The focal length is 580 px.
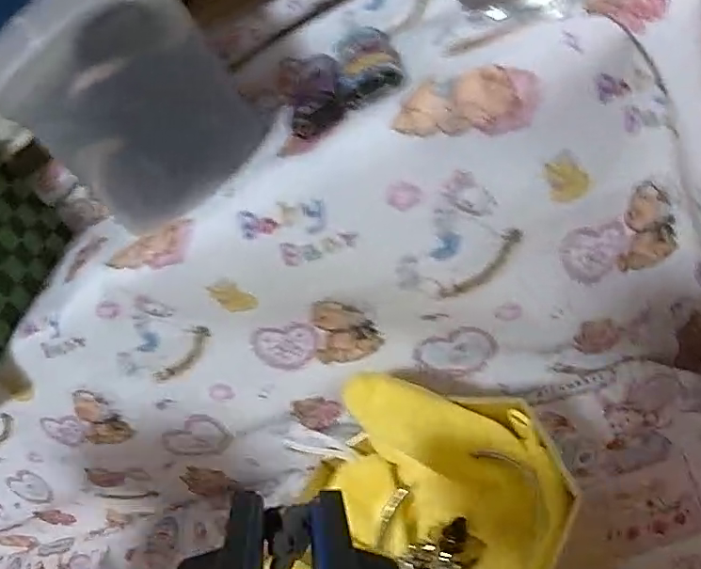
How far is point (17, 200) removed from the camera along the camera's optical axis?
292mm

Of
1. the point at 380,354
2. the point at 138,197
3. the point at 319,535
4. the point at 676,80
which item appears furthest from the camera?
the point at 380,354

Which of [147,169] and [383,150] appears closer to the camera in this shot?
[383,150]

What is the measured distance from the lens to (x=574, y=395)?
0.785 ft

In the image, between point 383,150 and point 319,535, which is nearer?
point 319,535

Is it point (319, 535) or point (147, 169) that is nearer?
point (319, 535)

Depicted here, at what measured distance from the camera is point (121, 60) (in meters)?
0.191

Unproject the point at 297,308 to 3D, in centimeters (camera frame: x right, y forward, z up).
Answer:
(-2.1, 22.5, -0.9)

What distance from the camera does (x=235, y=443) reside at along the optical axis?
0.889ft

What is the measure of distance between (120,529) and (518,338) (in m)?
0.267

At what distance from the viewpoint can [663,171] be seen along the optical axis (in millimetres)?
188

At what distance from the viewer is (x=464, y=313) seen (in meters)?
0.221

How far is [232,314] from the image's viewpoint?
229 mm

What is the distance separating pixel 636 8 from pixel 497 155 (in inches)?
2.80

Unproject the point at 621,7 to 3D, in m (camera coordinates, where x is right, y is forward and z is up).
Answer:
(0.089, 0.157, 0.092)

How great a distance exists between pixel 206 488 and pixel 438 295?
17.6 centimetres

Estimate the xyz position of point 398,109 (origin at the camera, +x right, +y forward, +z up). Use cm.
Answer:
(1.6, 18.4, 5.8)

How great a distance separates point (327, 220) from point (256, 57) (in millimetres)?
128

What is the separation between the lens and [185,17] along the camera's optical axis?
0.210m

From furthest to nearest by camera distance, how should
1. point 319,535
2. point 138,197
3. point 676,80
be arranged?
point 138,197 > point 676,80 > point 319,535

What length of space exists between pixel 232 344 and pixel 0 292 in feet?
0.429

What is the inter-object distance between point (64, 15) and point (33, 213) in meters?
0.162

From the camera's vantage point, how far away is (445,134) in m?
0.180
